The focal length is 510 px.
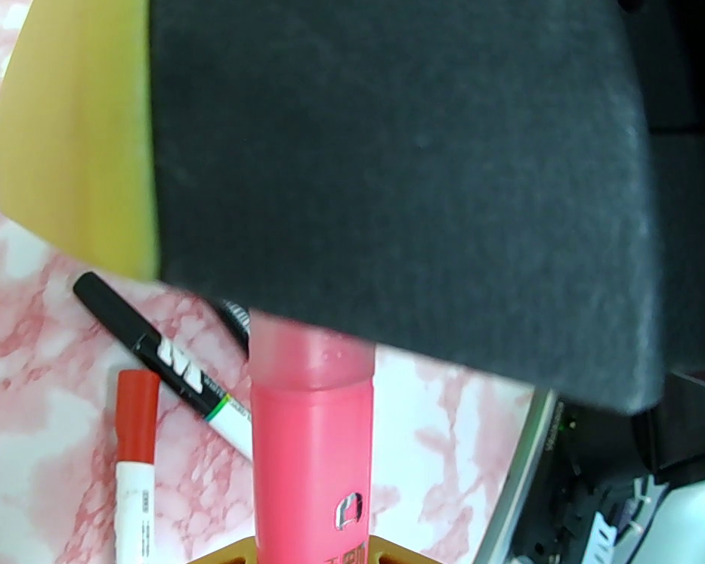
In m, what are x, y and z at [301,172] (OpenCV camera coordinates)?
(-0.003, -0.006, 0.030)

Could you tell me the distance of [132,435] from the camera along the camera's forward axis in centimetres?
17.6

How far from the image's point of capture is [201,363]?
21.9 cm

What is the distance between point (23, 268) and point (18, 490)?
9.7 cm

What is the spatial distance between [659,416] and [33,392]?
0.326 m

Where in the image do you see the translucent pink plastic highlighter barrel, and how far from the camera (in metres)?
[310,490], 0.054 metres

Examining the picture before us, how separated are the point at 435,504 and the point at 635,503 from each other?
0.222 m

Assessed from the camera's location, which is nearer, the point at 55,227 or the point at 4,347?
the point at 55,227

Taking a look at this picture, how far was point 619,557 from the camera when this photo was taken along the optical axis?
0.316m

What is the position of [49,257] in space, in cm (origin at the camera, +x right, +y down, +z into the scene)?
(-13.5, -1.2, 19.9)

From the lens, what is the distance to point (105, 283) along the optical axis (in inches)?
7.82

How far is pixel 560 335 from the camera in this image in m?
0.030

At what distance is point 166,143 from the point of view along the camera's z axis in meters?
0.030

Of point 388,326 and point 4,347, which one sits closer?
point 388,326

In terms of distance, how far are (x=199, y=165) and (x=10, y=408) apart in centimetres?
19.3

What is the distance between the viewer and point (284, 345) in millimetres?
54

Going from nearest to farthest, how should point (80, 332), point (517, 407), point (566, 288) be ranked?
point (566, 288), point (80, 332), point (517, 407)

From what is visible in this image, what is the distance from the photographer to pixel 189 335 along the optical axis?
222 millimetres
